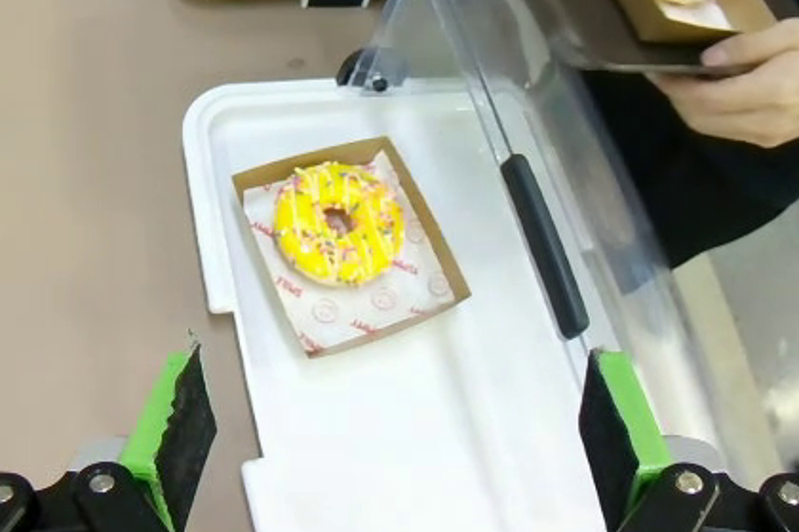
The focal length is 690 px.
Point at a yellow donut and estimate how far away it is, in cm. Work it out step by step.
Pixel: (331, 194)
Edge pixels: (274, 223), (402, 223)
Apparent span = 402 − 274 = 128 px
True span ≈ 9.3 cm
Distance = focal length × true span ÷ apparent span = 690 × 9.3 ÷ 128 = 50.1 cm
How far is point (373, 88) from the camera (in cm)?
53.9
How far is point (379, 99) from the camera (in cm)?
56.0
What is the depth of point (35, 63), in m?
0.515
